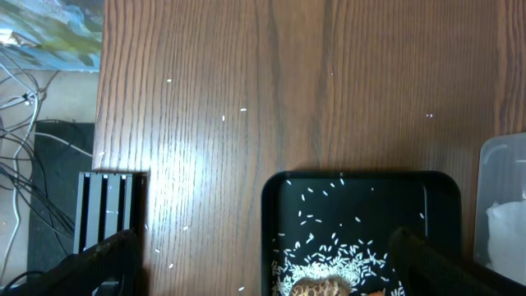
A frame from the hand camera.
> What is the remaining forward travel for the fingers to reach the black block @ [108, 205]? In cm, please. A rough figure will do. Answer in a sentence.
The forward distance from the fingertips along the gripper's axis to the black block @ [108, 205] is 16 centimetres.
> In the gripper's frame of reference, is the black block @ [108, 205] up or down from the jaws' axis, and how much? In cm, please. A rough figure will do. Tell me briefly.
Shift 11 centimetres down.
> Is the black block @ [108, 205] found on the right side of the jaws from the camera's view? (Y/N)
N
